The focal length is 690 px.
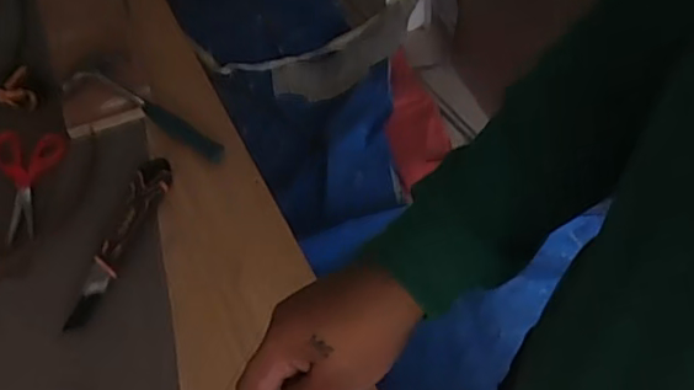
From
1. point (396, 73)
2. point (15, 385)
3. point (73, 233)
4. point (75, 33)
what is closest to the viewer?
point (15, 385)

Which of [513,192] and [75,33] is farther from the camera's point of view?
[75,33]

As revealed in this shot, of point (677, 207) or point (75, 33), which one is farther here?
point (75, 33)

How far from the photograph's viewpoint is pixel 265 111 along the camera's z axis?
1.61m

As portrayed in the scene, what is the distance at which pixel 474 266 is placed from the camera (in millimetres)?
430

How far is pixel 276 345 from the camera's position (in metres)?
0.41

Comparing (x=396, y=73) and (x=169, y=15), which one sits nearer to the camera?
(x=169, y=15)

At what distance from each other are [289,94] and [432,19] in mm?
401

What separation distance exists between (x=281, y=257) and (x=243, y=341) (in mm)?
108

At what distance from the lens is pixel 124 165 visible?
0.93 metres

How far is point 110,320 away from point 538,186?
0.58m

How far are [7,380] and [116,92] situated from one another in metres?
0.40

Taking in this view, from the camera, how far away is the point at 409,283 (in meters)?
0.43

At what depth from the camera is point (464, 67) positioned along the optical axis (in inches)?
69.42

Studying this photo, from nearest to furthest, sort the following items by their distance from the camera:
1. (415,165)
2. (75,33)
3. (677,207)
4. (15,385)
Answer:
(677,207), (15,385), (75,33), (415,165)

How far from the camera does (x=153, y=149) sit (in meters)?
0.94

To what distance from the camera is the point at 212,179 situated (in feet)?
3.01

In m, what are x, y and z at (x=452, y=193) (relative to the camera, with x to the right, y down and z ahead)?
(0.065, -0.001, 0.424)

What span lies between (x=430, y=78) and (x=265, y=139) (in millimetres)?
476

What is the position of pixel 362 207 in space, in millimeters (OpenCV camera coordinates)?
(36, 28, 1577)

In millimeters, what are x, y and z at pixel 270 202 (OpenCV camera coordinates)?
(-96, 9, 881)

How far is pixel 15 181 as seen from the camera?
35.69 inches

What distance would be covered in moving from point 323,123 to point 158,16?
55.2 cm
